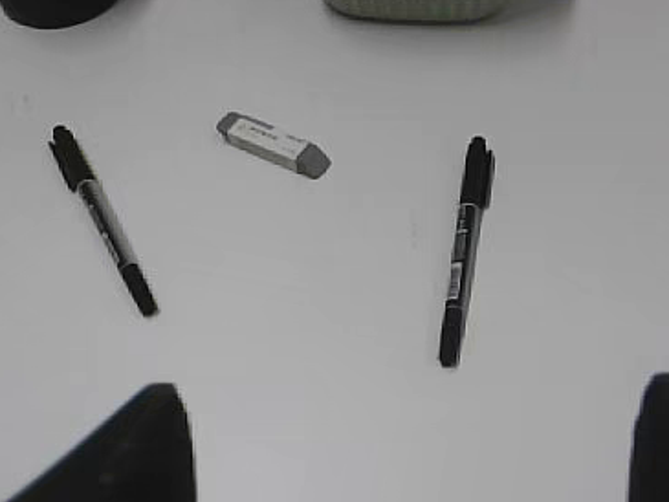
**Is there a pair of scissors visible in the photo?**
No, there is not.

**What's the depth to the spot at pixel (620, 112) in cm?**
49 cm

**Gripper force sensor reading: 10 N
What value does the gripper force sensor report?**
10 N

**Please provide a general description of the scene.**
Several small stationery items lie spaced apart on a pale, smooth surface. Dark gripper fingers intrude at the lower corners, and parts of a dark object and a ribbed object are visible along the top edge.

